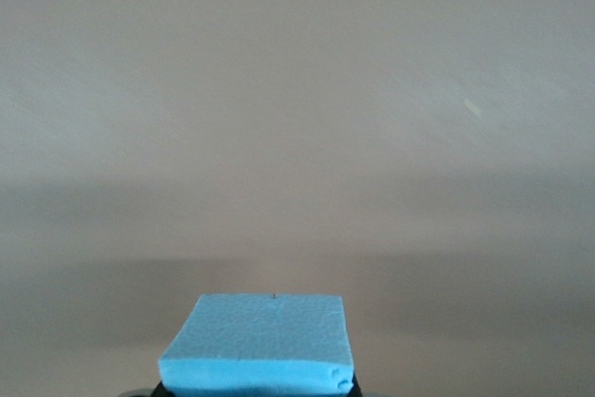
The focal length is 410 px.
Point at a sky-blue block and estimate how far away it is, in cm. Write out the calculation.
Location: (258, 368)
Edges: (166, 387), (351, 387)
Apparent size = 351 - 166 = 185 px
True size ≈ 5.8 cm
Distance from the camera = focal length × true size / apparent size = 410 × 5.8 / 185 = 12.9 cm
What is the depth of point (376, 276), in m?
0.307
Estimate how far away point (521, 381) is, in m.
0.323
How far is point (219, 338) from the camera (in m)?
0.135
